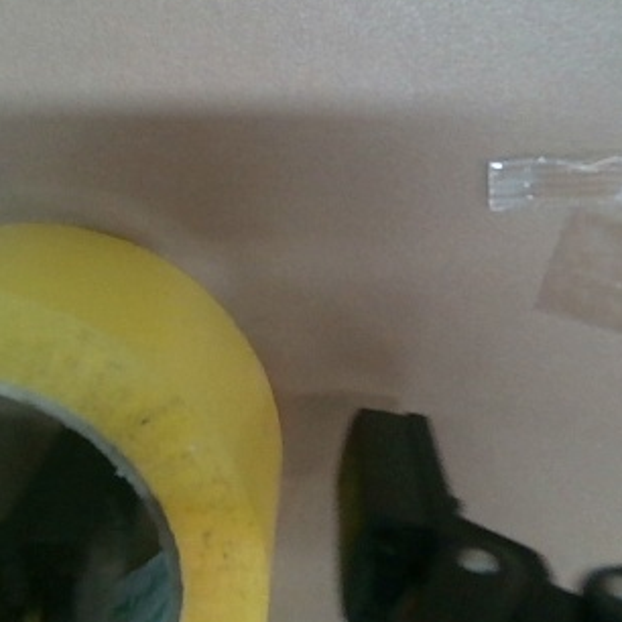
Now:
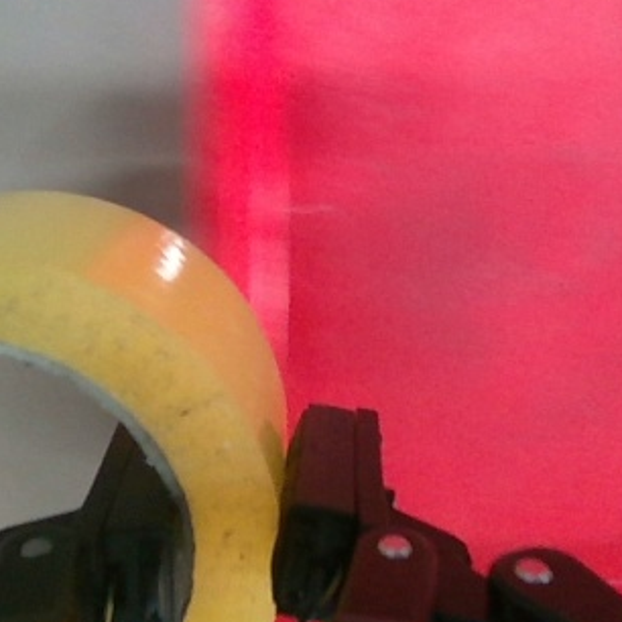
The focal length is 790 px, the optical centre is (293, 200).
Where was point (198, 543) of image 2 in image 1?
moved
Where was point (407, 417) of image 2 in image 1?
out of view
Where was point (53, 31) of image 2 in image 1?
out of view
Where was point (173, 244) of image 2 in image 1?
moved
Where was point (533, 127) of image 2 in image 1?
out of view
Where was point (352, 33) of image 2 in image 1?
out of view
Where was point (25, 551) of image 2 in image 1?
on the gripper
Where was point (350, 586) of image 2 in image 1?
on the gripper
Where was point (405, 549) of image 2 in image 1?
on the gripper
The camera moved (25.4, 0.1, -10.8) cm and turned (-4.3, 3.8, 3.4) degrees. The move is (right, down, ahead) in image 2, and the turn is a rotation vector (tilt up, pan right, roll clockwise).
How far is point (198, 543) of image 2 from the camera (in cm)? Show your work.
In image 1: it moved, so can't triangulate
Estimated depth: about 12.2 cm
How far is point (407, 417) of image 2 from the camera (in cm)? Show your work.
In image 1: out of view, so can't triangulate
Estimated depth: about 31.9 cm
